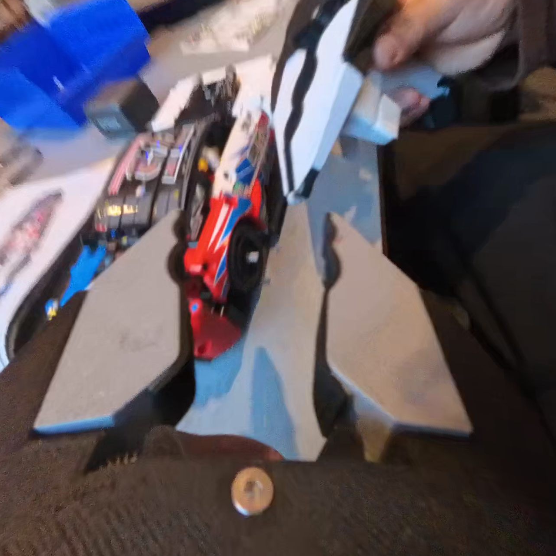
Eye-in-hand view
ok so the grey table at pixel (349, 181) and the blue bin at pixel (56, 64), which one is further away from the camera in this shot
1. the grey table
2. the blue bin
Answer:
2. the blue bin
Find the depth of the LEGO car at pixel (232, 235).
1. 29 centimetres
2. 14 centimetres
3. 20 centimetres
Answer:
3. 20 centimetres
Hey, which is nearer the camera, the spot at pixel (411, 195) or the spot at pixel (221, 47)?
1. the spot at pixel (411, 195)
2. the spot at pixel (221, 47)
Answer:
1. the spot at pixel (411, 195)
Camera-to-spot at pixel (70, 152) range?
1. 92 centimetres
2. 46 centimetres
3. 23 centimetres
Answer:
2. 46 centimetres
